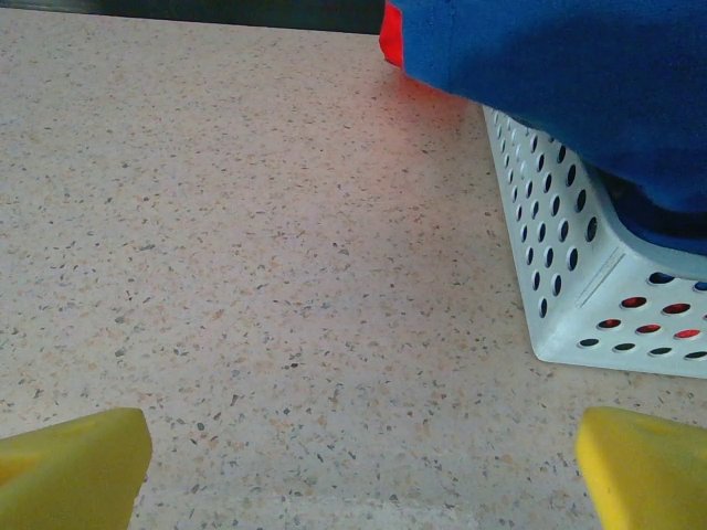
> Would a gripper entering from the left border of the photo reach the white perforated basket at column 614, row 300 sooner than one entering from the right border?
no
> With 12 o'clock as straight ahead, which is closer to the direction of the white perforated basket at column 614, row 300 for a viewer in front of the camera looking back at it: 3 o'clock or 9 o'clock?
9 o'clock
